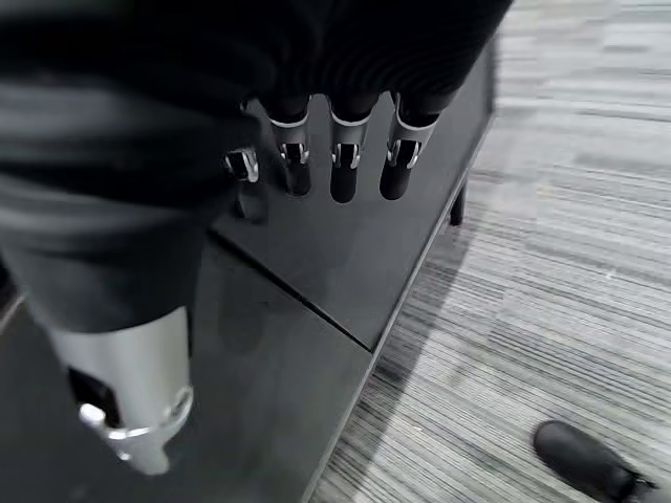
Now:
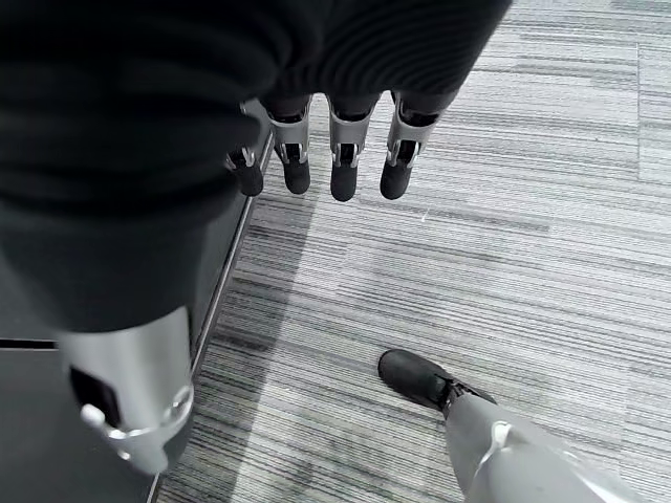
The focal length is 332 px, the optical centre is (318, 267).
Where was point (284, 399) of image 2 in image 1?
[413, 438]
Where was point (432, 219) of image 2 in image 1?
[621, 278]
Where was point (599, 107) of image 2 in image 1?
out of view
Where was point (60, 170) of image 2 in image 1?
on the gripper
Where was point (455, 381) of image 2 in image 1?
[643, 478]
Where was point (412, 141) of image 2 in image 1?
on the gripper
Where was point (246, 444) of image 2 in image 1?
[365, 473]
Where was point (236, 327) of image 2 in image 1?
hidden
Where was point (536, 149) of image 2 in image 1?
out of view
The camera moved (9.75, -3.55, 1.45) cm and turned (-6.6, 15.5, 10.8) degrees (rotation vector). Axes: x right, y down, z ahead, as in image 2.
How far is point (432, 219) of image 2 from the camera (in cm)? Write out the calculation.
In image 1: (621, 278)
Lens distortion: small
Corrected for the turn = (621, 278) rotated by (6.6, -15.5, -10.8) degrees = (483, 201)
Disparity in x = 483 - 432 = 51 px
Pixels from centre = 483 - 318 = 165 px
Depth = (focal length * move right - pixels from centre * move ahead) / disparity = (332 * 9.75 - 165 * 1.45) / 51 = (3237 - 239.25) / 51 = 2997.75 / 51 = 58.8 cm
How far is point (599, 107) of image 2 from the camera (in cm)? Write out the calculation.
In image 1: out of view, so can't triangulate
Depth: about 59.2 cm
